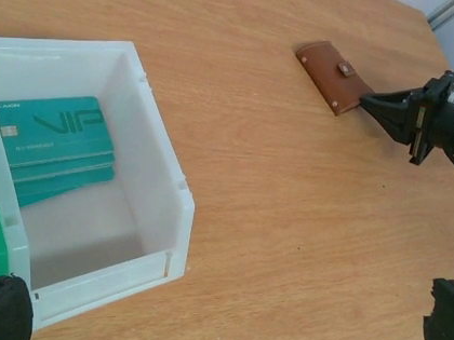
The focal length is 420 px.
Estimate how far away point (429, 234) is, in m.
0.553
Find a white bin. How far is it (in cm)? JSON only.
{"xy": [99, 244], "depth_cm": 32.7}
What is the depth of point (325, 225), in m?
0.463
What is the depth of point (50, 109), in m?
0.336
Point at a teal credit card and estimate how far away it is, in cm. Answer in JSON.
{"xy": [56, 128], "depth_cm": 33.3}
